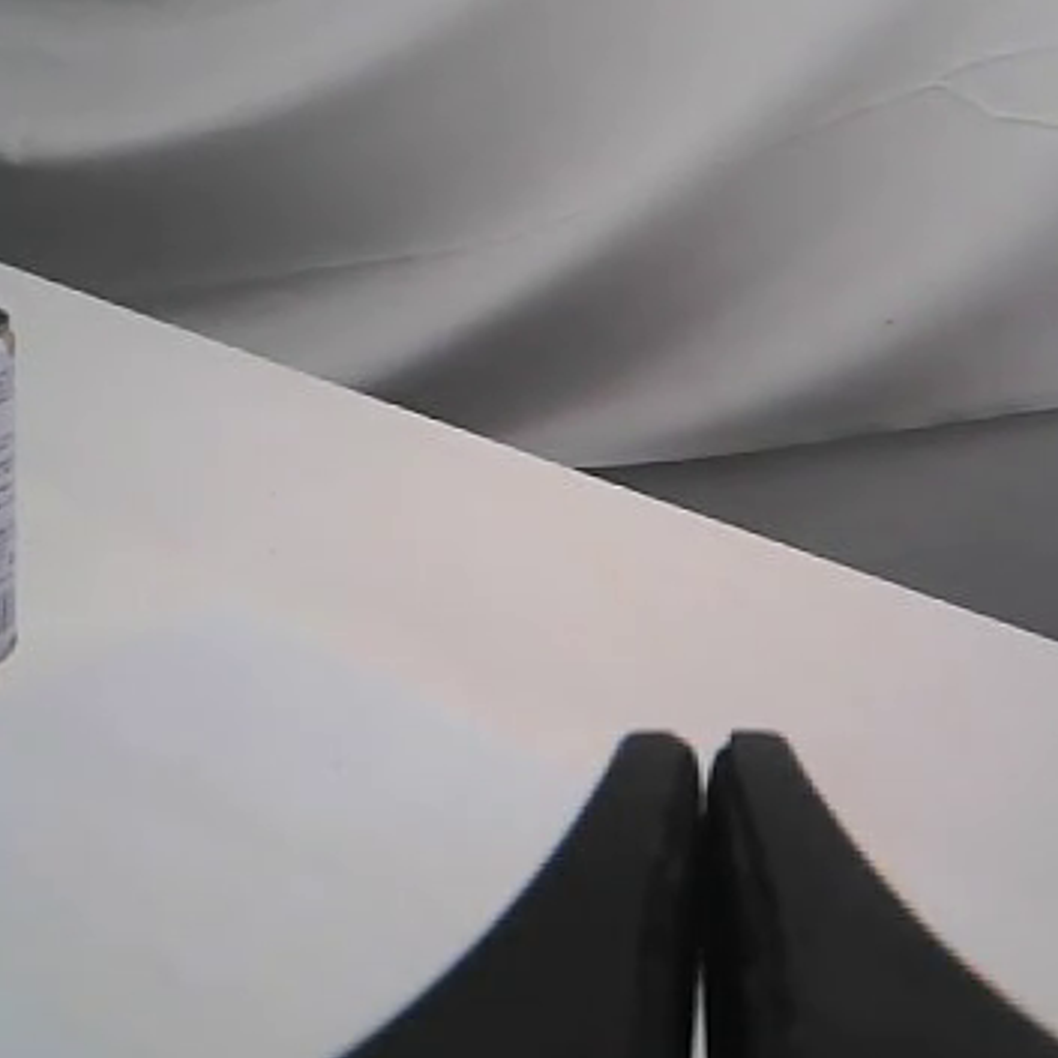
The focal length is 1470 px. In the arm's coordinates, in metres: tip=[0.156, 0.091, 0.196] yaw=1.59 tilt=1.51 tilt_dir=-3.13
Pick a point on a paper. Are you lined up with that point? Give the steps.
Paper: pixel (127, 894)
Going straight down, the gripper lands: below the image
Offset right in the image ~ -0.132 m
Offset up in the image ~ 0.268 m
Image right, in the arm's axes = (cos(yaw), sin(yaw)) = (cos(1.59), sin(1.59)) = (-0.019, 1.000)
Image up, in the arm's axes = (-sin(yaw), cos(yaw)) = (-1.000, -0.019)
Move = offset right * image right + offset up * image up = -0.132 * (-0.019, 1.000) + 0.268 * (-1.000, -0.019) = (-0.265, -0.137) m
Goal = tip + move = (0.156, 0.091) + (-0.265, -0.137) = (-0.109, -0.046) m
Distance to move = sqrt((-0.265)**2 + (-0.137)**2) = 0.298 m
Lined up (within 0.02 m)? 0.298 >= 0.02, so no
